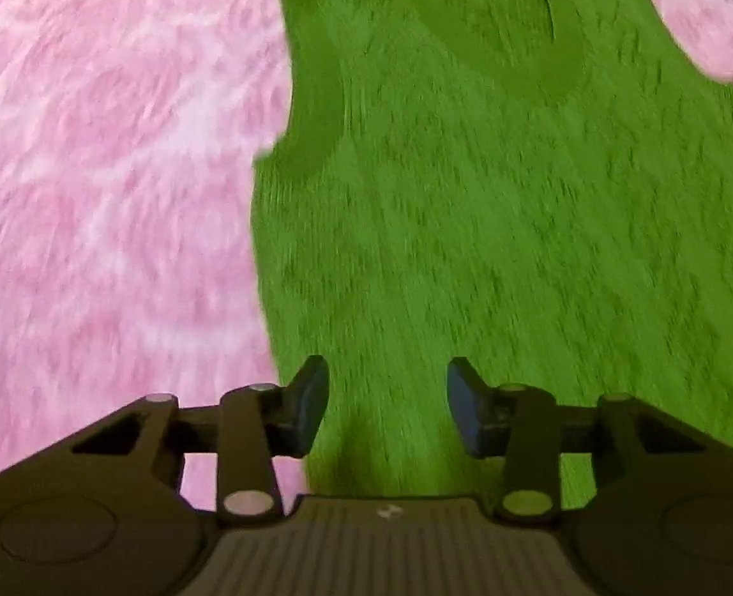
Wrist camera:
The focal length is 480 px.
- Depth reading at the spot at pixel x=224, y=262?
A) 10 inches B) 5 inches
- A
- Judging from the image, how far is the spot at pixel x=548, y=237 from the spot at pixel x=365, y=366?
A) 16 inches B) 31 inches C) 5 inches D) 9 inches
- C
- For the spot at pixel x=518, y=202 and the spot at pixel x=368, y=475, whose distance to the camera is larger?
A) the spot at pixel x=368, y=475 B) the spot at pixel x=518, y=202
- B
